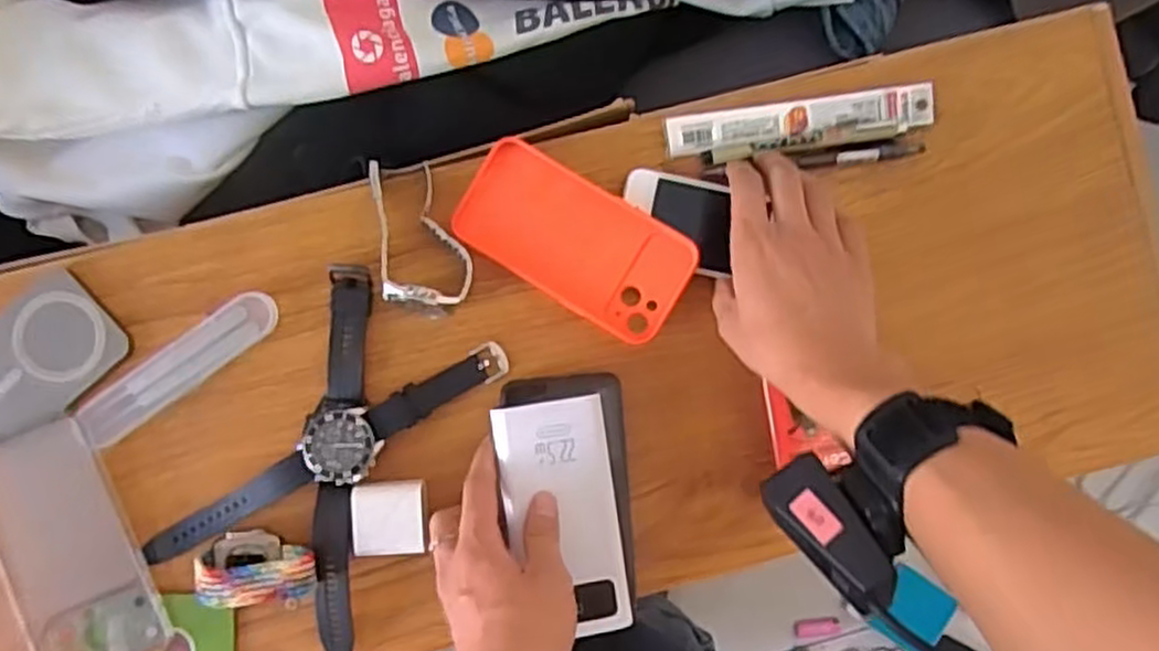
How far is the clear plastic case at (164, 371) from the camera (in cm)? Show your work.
Opposite edges: (83, 435), (274, 300)
Physical span: about 14.2 cm
Span in pixels = sqrt((274 - 83)^2 + (435 - 300)^2) = 234 px
Focal length: about 840 px
Distance = focal length * physical span / span in pixels = 840 * 14.2 / 234 = 51.0 cm
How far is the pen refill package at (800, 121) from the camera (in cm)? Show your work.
Opposite edges: (665, 139), (935, 103)
Physical span: about 17.8 cm
Span in pixels = sqrt((935 - 665)^2 + (139 - 103)^2) = 272 px
Distance = focal length * physical span / span in pixels = 840 * 17.8 / 272 = 55.0 cm
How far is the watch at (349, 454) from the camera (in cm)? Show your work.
Opposite edges: (143, 548), (509, 364)
Physical span: about 25.2 cm
Span in pixels = sqrt((509 - 143)^2 + (548 - 364)^2) = 410 px
Distance = focal length * physical span / span in pixels = 840 * 25.2 / 410 = 51.6 cm
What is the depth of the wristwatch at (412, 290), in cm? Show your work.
Opposite edges: (423, 163), (441, 314)
Physical span: about 9.4 cm
Span in pixels = sqrt((441 - 423)^2 + (314 - 163)^2) = 152 px
Distance = focal length * physical span / span in pixels = 840 * 9.4 / 152 = 51.9 cm
